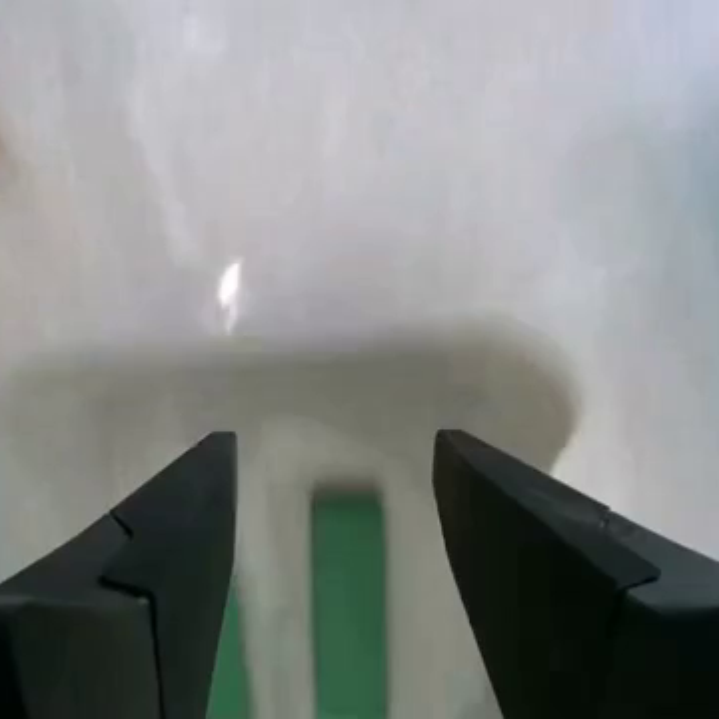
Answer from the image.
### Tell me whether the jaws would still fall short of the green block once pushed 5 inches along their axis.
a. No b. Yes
a.

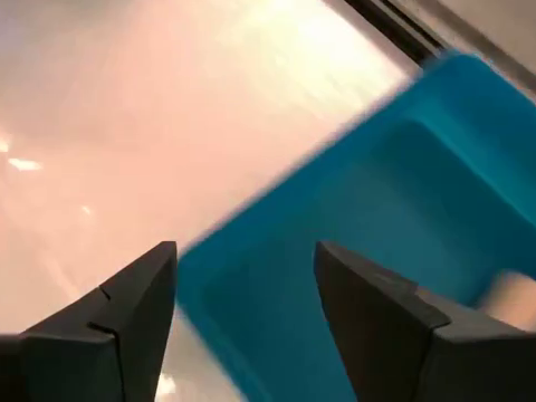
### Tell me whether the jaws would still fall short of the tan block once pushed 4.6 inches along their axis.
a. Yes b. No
b.

